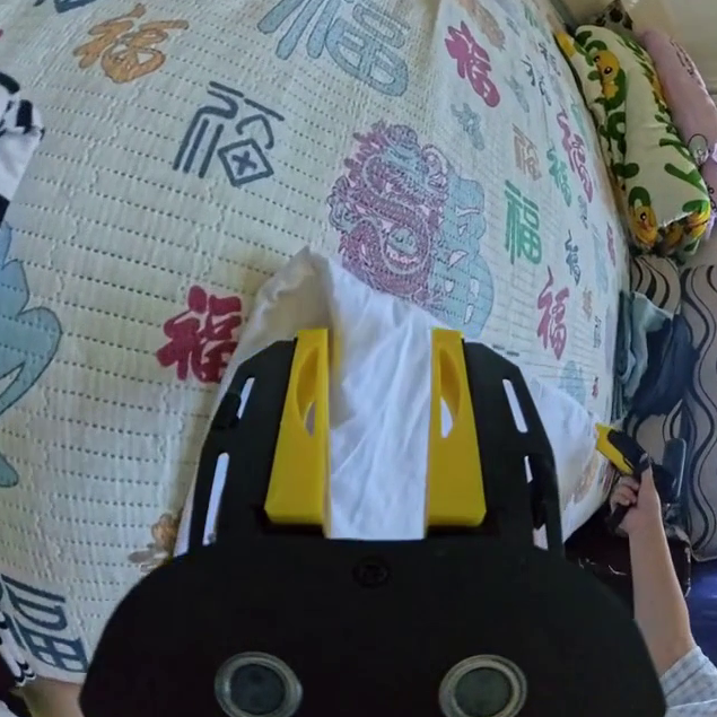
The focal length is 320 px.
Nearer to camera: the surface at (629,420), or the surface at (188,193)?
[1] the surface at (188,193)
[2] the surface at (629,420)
1

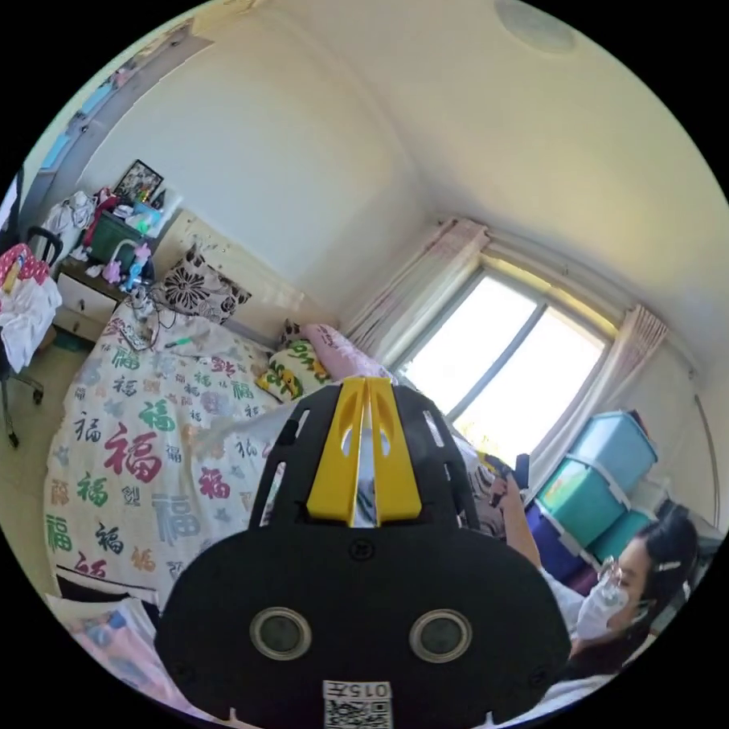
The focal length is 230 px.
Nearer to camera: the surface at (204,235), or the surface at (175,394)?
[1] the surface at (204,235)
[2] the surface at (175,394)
2

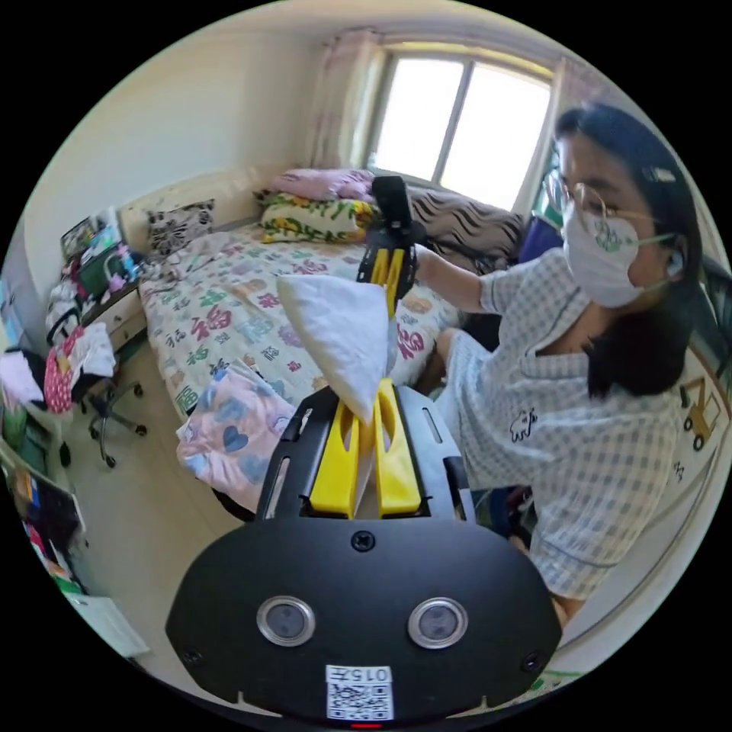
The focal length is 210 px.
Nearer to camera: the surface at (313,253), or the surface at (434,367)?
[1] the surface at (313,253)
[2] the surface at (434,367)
2

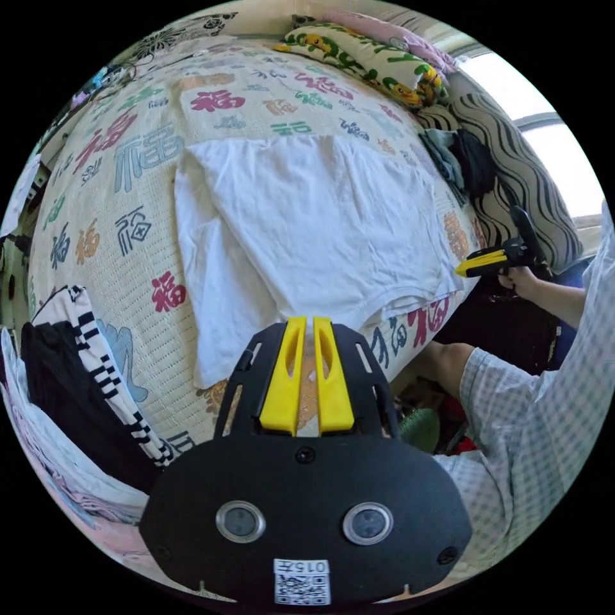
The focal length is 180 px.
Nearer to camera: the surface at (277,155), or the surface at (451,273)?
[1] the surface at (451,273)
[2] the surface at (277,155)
2

